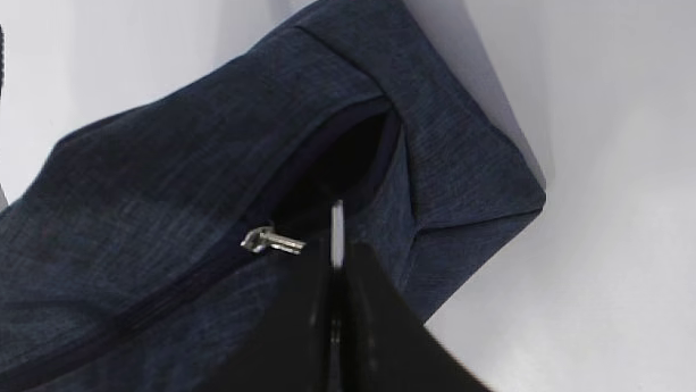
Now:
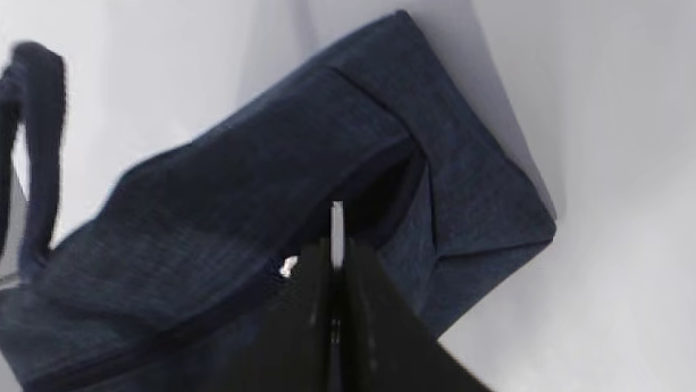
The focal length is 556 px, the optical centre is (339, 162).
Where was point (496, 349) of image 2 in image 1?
[486, 323]
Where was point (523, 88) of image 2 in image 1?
[507, 50]
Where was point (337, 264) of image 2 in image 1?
on the gripper
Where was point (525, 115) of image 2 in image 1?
[509, 79]
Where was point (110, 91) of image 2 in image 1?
[82, 74]
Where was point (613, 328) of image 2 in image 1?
[605, 297]
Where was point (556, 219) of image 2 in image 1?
[546, 188]
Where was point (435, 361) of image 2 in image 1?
on the gripper
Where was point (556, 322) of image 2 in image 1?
[546, 293]
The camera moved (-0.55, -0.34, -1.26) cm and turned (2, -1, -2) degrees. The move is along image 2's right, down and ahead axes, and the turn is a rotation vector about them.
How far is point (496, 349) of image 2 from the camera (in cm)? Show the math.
Same point in image 1: (486, 323)
Lens distortion: small
Without the rotation = (486, 323) rotated by (-2, 1, 2) degrees = (492, 350)
Disparity in x = 492 − 496 = -4 px, too small to triangulate
Depth ≈ 30.3 cm
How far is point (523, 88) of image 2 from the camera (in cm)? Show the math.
Same point in image 1: (507, 50)
Lens distortion: small
Without the rotation = (507, 50) rotated by (-2, 1, 2) degrees = (520, 76)
Disparity in y = 76 − 88 = -12 px
Pixels from centre = 76 − 162 = -86 px
Depth = (focal length × move down − pixels from centre × move ahead) ÷ disparity = (556 × (-0.34) − (-86) × (-1.26)) ÷ (-12) = (-189.04 − 108.36) ÷ (-12) = -297.4 ÷ (-12) = 24.8 cm
